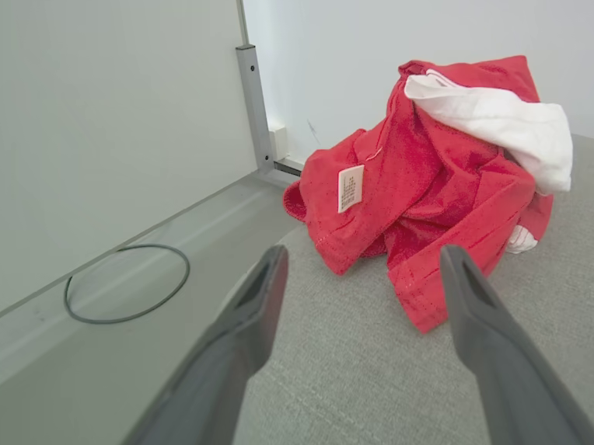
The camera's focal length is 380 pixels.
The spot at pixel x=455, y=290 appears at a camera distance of 8.5 cm.
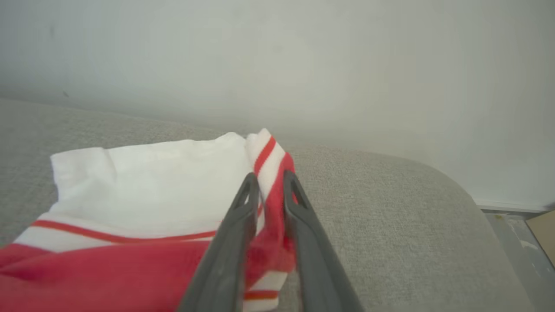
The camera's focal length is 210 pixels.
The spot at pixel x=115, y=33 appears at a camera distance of 23.0 cm.
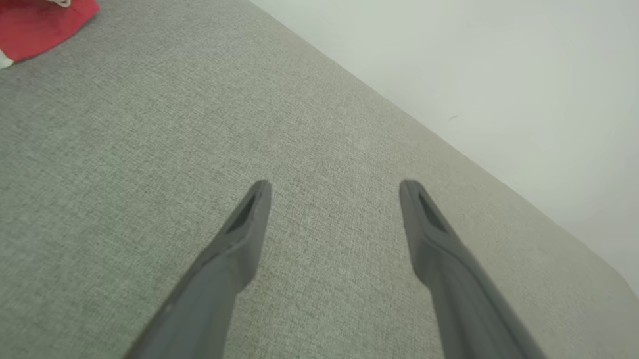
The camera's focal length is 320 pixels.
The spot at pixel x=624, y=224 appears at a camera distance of 70.4 cm.
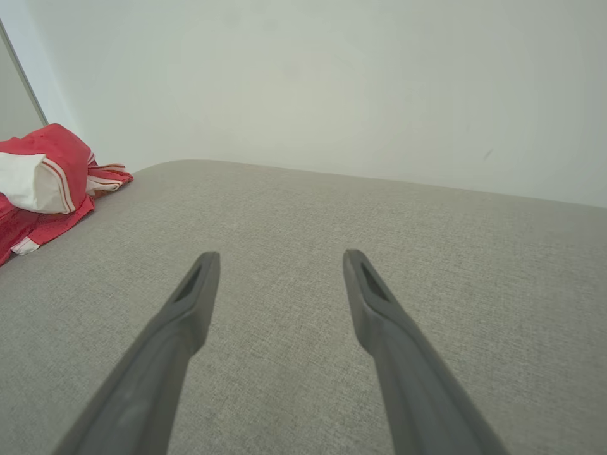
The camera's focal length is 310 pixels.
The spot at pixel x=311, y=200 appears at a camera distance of 36.2 cm.
